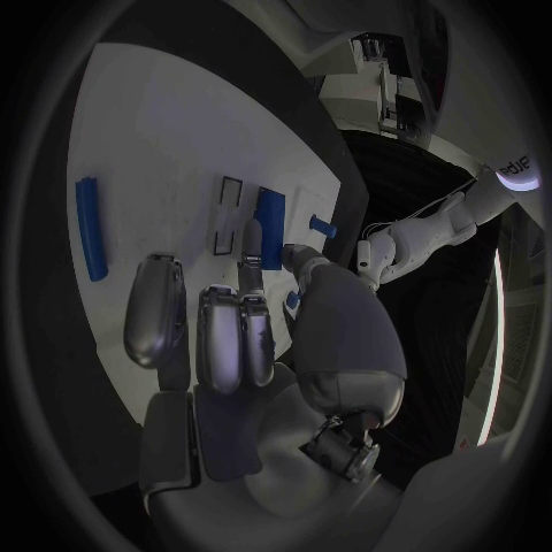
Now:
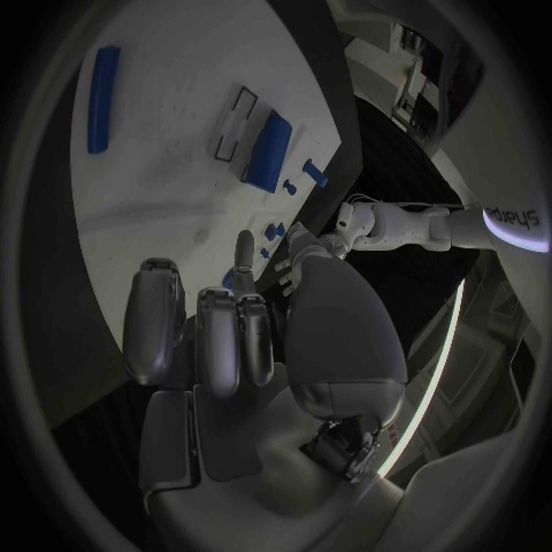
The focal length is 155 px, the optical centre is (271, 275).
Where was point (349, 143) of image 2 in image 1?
[348, 179]
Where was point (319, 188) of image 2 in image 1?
[330, 240]
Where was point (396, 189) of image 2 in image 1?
[406, 198]
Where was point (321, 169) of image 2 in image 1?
[327, 220]
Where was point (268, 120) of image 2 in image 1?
[258, 199]
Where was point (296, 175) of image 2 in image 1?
[303, 236]
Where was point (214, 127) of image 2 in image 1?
[208, 224]
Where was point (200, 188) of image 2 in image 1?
[208, 284]
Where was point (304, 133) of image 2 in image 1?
[300, 193]
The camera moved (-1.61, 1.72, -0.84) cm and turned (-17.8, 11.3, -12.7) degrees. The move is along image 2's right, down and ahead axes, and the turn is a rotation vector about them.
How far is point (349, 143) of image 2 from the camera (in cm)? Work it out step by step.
Same point in image 1: (348, 179)
Lens distortion: too large to triangulate
Estimated depth ≈ 30.3 cm
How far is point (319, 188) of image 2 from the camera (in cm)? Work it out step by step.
Same point in image 1: (330, 240)
Lens distortion: too large to triangulate
Estimated depth ≈ 35.5 cm
